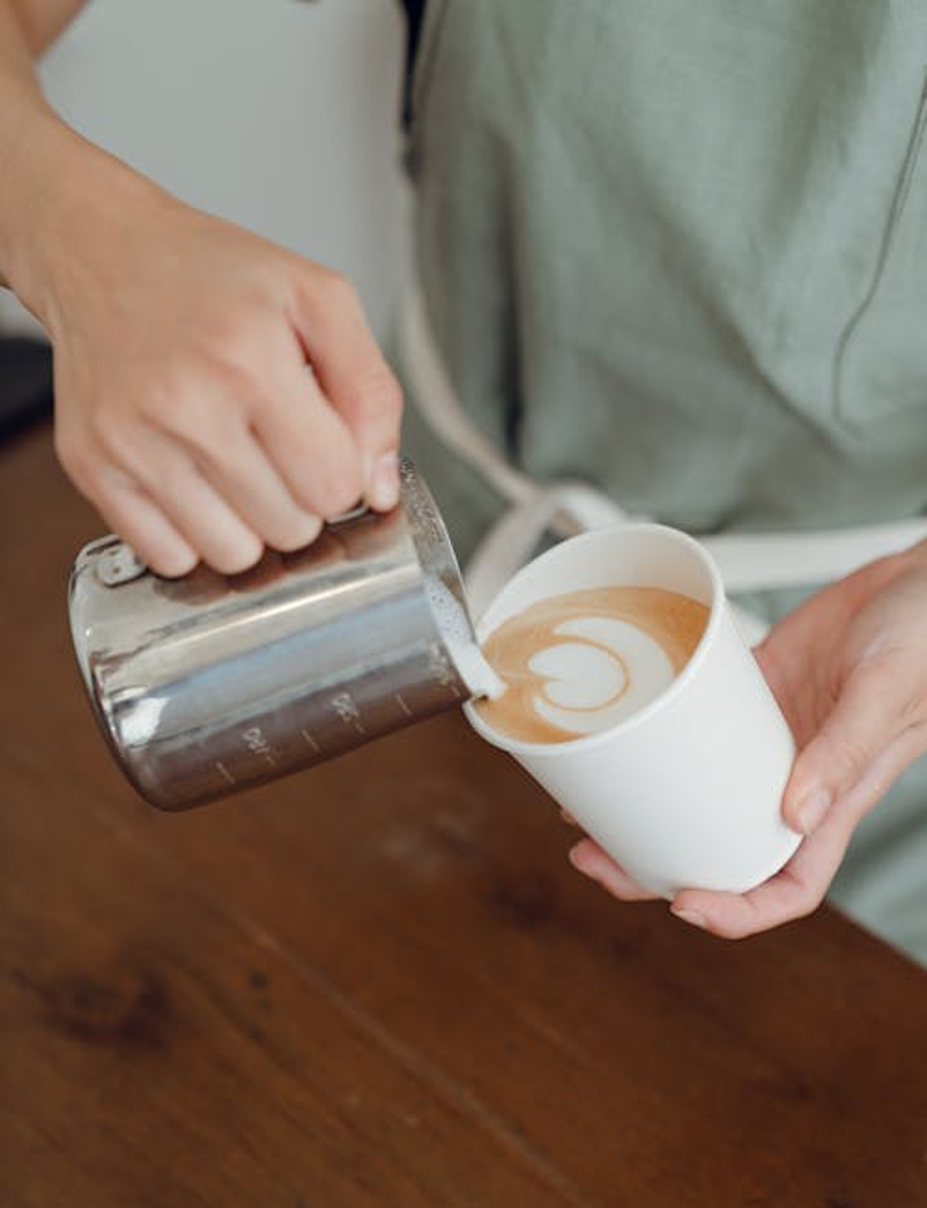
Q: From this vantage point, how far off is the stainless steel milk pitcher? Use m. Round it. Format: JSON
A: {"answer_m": 0.49}
